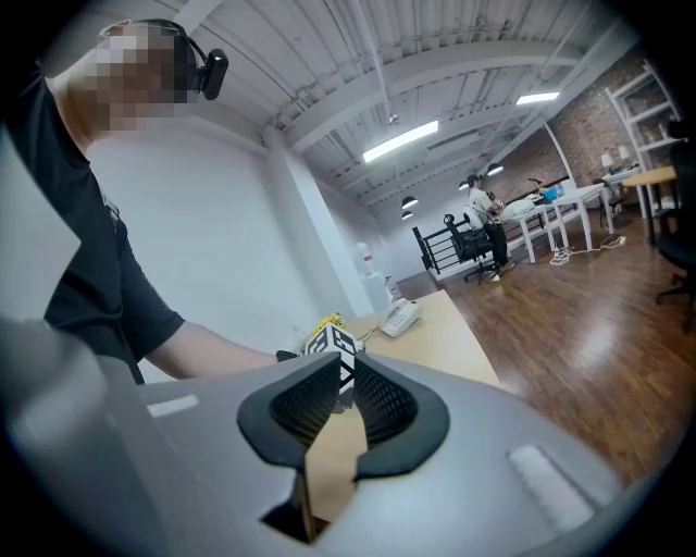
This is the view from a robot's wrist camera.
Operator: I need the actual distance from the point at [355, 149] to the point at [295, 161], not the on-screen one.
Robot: 5.1 ft
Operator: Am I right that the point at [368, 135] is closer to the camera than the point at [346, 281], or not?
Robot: no
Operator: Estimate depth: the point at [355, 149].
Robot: 8.4 ft
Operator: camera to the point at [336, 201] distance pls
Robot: 10.6 ft
